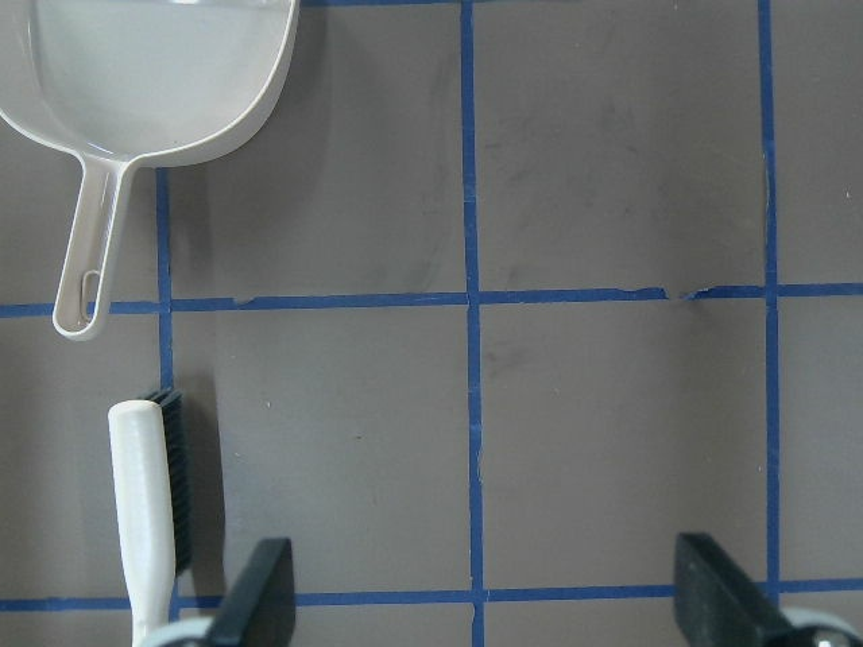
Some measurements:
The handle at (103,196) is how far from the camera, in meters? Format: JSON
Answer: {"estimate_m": 0.429}
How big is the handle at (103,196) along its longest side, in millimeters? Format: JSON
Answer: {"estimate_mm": 124}
